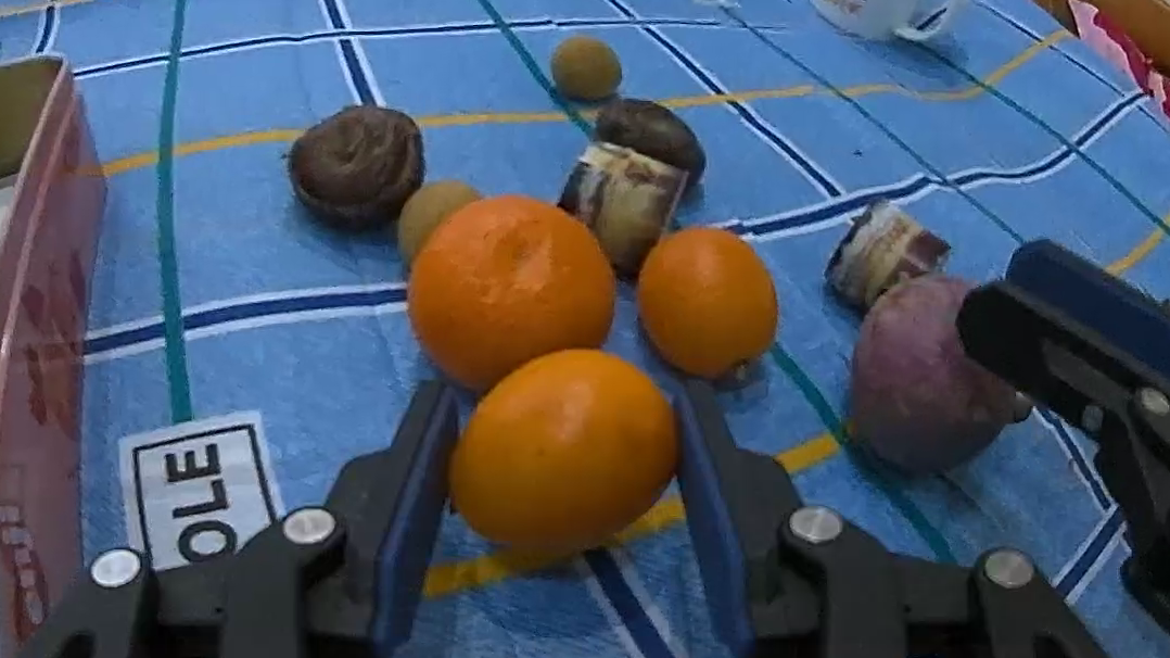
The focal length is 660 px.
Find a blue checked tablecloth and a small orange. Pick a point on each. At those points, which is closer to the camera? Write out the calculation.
Blue checked tablecloth: pixel (257, 12), depth ≈ 28.3 cm
Small orange: pixel (708, 286), depth ≈ 15.8 cm
Comparison: 15.8 < 28.3
Answer: small orange
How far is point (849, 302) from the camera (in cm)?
19.6
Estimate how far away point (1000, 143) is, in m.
0.322
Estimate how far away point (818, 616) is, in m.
0.062
